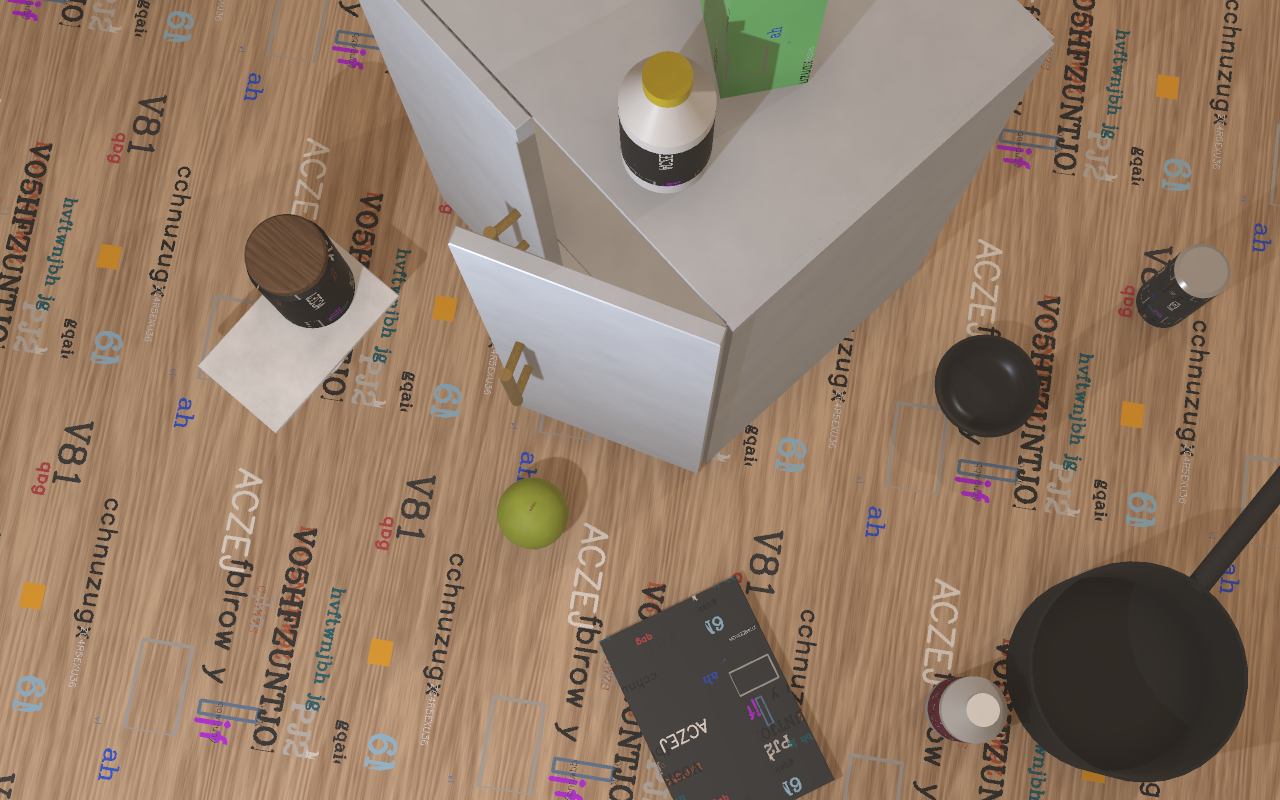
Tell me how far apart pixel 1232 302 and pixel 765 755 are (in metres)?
0.665

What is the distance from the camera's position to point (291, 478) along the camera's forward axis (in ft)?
5.409

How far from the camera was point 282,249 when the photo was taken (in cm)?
147.8

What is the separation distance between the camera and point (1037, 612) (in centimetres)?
153.5

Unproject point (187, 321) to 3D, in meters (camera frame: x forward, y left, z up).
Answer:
(1.679, 0.466, 0.081)

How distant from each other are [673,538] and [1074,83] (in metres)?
0.639

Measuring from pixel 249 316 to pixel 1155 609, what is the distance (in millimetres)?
939

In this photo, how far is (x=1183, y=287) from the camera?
5.056ft

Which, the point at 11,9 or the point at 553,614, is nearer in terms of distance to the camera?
the point at 553,614

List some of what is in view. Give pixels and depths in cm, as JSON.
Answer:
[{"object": "can", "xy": [1183, 286], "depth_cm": 154.1}, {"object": "pot", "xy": [1136, 662], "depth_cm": 160.3}]

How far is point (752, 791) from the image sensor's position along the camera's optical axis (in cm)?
157.4

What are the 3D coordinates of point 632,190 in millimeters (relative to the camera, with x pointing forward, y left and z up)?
(1075, 5, 138)

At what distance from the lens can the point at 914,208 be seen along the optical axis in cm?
124.2

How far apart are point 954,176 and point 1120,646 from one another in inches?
22.99

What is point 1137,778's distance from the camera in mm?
1479

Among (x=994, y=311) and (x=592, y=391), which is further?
(x=994, y=311)

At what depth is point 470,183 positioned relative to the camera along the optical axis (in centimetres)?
144.5

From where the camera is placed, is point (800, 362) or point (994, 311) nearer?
point (800, 362)
